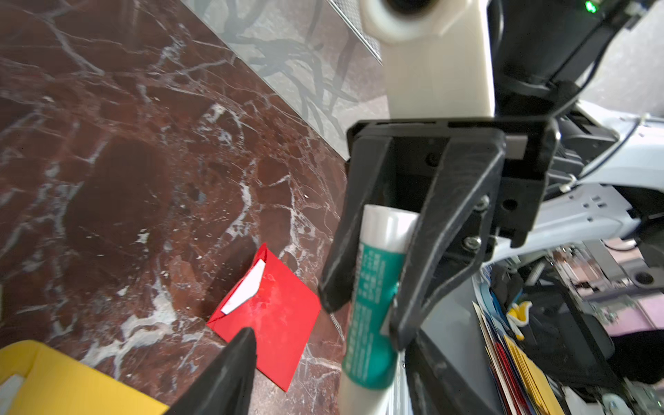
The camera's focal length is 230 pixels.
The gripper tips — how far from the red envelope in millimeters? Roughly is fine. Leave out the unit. 208
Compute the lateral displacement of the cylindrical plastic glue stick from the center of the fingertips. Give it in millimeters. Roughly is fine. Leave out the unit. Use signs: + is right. 22
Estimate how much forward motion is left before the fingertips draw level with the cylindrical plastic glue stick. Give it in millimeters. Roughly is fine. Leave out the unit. 13
